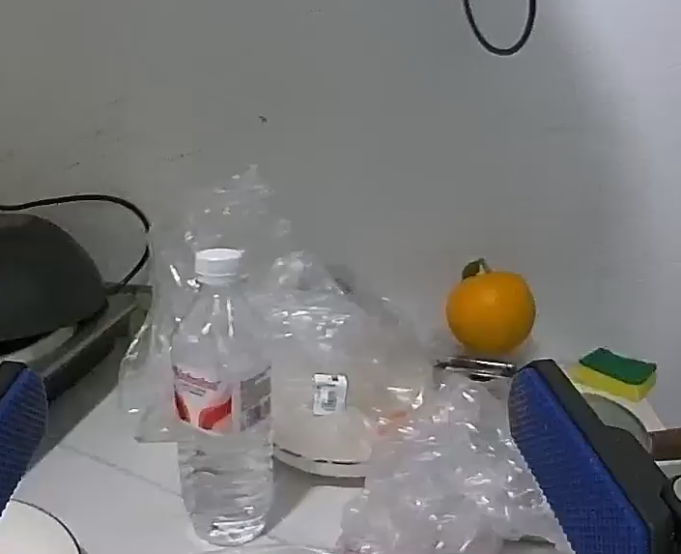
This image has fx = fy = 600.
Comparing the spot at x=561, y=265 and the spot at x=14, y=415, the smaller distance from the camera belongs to the spot at x=14, y=415.
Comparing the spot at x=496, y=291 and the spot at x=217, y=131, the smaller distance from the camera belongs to the spot at x=496, y=291.
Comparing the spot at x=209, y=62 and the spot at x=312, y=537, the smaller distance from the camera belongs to the spot at x=312, y=537.
